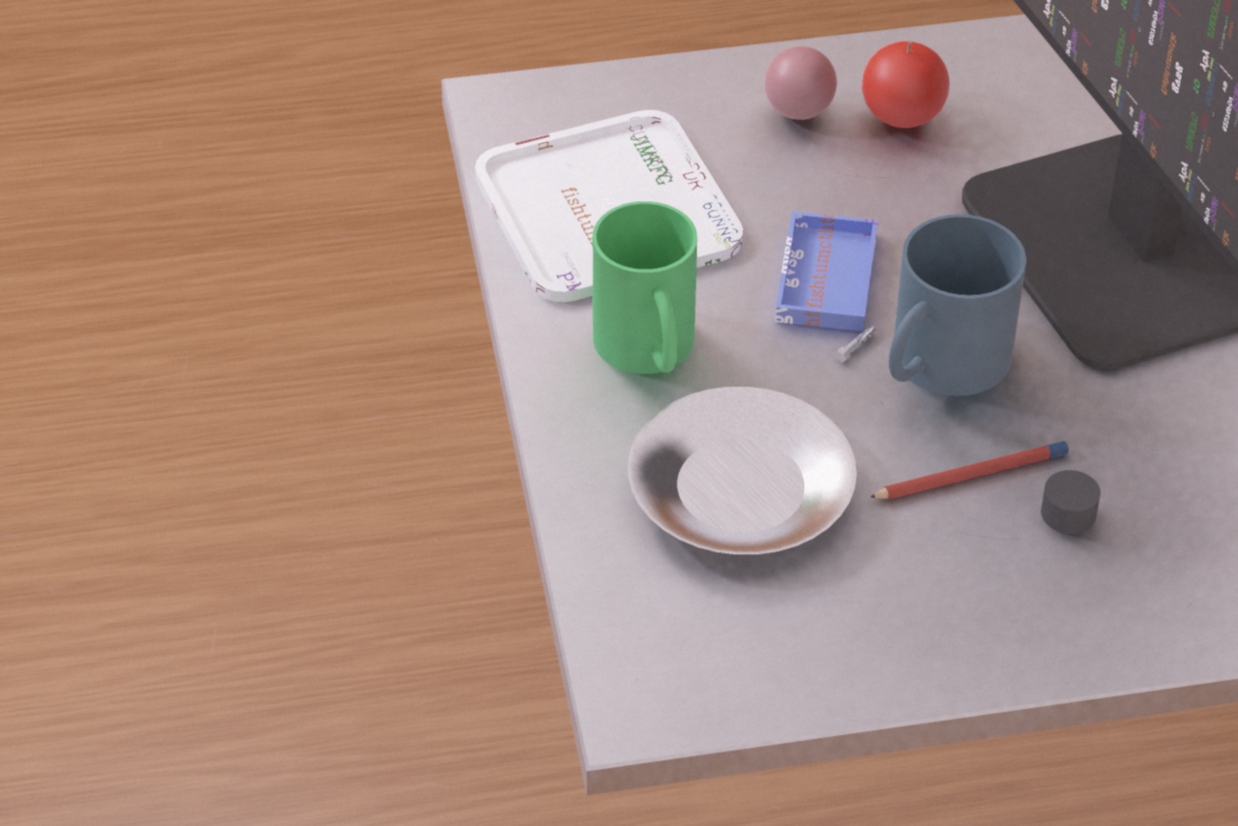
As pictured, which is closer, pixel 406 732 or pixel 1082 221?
pixel 1082 221

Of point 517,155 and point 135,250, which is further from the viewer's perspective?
point 135,250

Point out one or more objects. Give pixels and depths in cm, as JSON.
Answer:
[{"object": "mug", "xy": [955, 325], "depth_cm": 198.8}, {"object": "ball", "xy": [800, 82], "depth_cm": 220.6}]

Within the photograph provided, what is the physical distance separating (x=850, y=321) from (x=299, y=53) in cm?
153.7

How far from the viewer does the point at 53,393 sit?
306.5 centimetres

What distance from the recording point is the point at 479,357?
10.183 feet

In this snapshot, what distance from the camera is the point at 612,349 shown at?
2.04 m

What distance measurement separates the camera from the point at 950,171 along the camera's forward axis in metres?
2.21

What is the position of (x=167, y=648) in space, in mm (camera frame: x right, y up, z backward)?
(-445, -232, -2822)

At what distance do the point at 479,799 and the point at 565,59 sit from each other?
1.10 meters

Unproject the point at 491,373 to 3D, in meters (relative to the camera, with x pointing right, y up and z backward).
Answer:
(-0.137, 0.042, -3.087)

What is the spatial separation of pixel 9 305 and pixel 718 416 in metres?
1.38

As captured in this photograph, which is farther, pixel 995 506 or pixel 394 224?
pixel 394 224

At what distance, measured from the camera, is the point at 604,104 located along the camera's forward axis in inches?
88.94

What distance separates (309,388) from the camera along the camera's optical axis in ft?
10.07

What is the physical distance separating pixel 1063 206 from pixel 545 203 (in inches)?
15.45

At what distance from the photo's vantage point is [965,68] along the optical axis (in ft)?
7.52

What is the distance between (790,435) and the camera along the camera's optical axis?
6.553 ft
